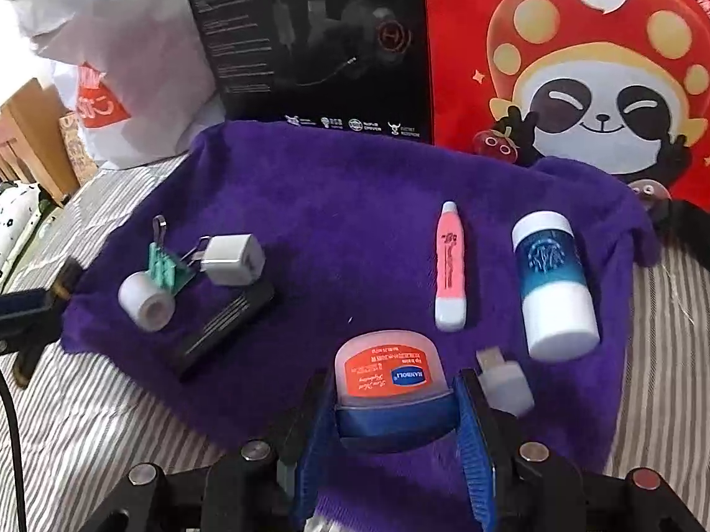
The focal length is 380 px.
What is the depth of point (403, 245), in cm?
23.6
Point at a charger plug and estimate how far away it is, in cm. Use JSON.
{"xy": [232, 259], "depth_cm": 20.9}
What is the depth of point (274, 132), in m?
0.279
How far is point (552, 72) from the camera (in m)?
0.191
